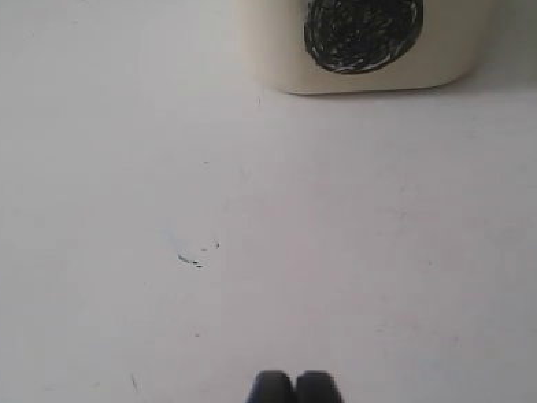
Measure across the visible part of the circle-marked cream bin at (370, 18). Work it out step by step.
Real size ≈ 14.8 cm
Opposite edges: (239, 17), (488, 17)
Size in the image = 488 - 239 = 249 px
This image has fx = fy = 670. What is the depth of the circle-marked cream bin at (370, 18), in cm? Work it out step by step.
Distance = focal length * real size / size in the image = 670 * 14.8 / 249 = 39.8 cm
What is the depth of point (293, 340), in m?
0.285
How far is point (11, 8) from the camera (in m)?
0.540
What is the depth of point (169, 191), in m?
0.365
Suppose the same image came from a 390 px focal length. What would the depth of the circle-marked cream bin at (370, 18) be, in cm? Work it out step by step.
Distance = focal length * real size / size in the image = 390 * 14.8 / 249 = 23.2 cm
